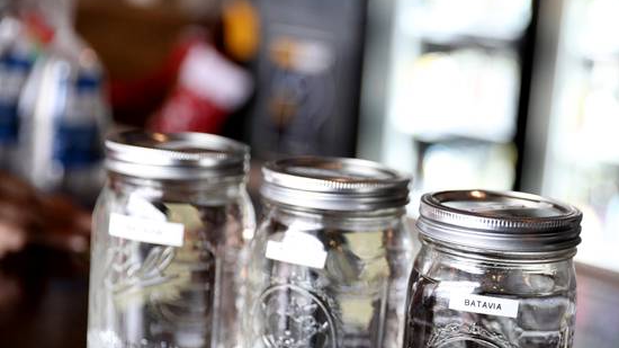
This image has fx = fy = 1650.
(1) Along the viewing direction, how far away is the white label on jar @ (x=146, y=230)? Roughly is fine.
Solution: Approx. 1.02 meters
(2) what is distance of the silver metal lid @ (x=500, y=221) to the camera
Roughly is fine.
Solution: Approx. 0.89 meters
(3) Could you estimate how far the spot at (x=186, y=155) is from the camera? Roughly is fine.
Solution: Approx. 1.01 meters
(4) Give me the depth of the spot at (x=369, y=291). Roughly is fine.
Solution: Approx. 0.98 meters
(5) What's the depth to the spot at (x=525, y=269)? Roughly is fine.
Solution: Approx. 0.91 meters
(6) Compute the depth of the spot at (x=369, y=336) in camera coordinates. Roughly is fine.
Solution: Approx. 0.98 meters
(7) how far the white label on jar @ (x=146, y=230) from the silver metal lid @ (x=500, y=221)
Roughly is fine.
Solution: Approx. 0.25 meters
